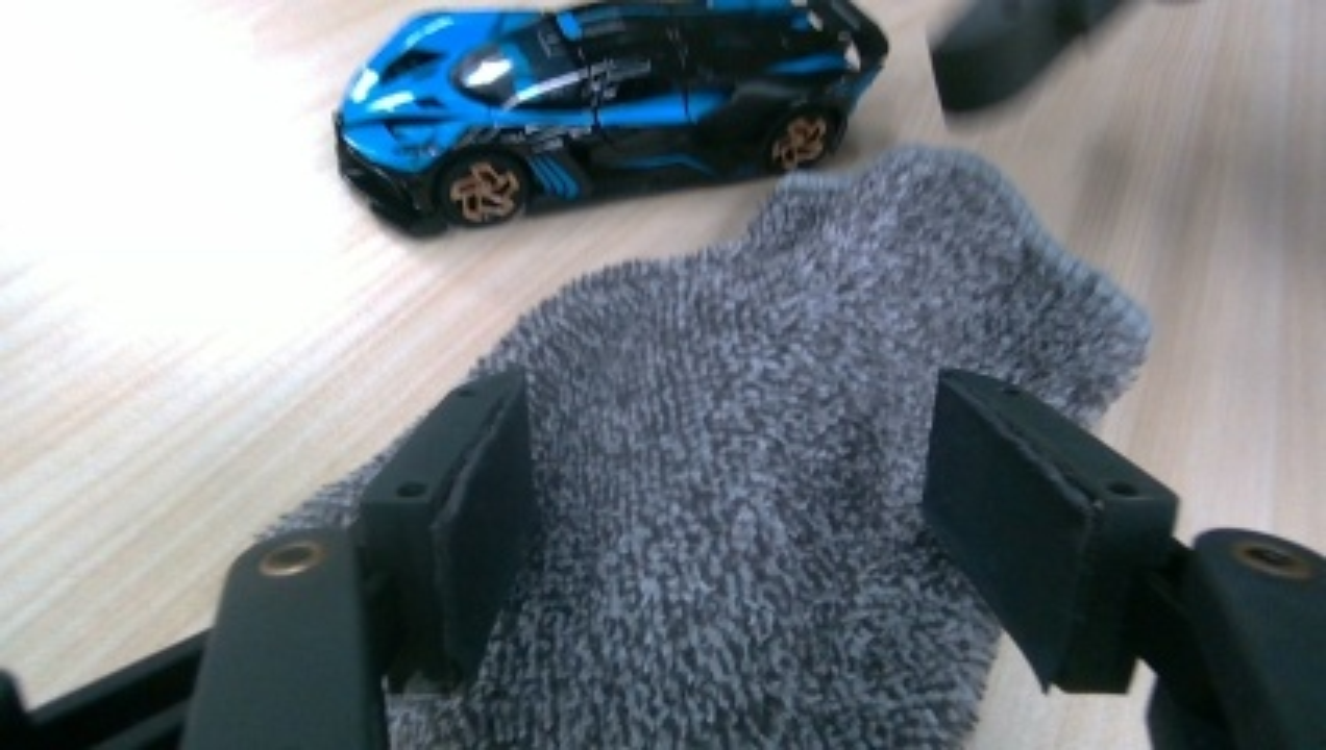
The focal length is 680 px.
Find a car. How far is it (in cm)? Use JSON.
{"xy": [595, 95], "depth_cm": 17.2}
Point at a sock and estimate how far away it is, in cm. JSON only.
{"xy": [736, 423], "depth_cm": 10.8}
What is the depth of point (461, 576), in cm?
6.9
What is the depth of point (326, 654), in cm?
5.1
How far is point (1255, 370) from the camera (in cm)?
17.2
